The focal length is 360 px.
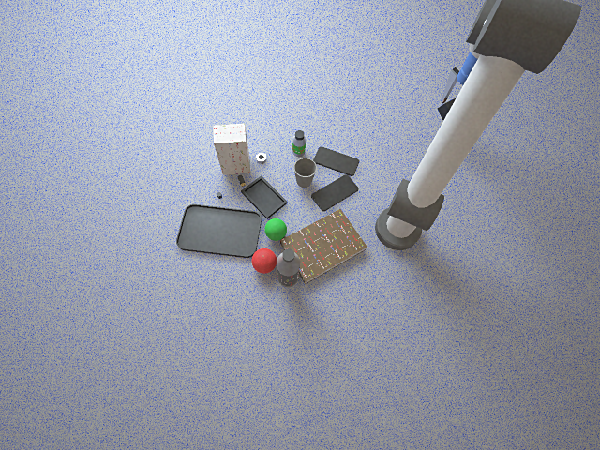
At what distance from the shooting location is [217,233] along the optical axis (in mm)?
1086

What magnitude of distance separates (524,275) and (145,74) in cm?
147.5

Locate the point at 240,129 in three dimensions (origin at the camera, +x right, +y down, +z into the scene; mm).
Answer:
(-175, -279, 1045)

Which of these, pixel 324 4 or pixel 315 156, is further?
pixel 324 4

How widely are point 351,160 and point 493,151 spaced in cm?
51.4

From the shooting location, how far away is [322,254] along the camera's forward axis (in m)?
1.04

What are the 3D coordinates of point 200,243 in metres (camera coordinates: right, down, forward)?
(-0.300, 0.055, 1.071)

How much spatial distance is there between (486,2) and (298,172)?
2.140 ft

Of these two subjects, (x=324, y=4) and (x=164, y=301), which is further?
(x=324, y=4)

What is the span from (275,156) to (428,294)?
25.97 inches

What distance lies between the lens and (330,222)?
3.565 ft

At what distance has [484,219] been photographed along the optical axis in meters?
1.14

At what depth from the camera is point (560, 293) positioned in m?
1.05

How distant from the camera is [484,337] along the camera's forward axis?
0.99m

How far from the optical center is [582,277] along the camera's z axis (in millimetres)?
1074

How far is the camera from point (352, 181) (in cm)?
117.4

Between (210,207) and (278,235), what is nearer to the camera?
(278,235)
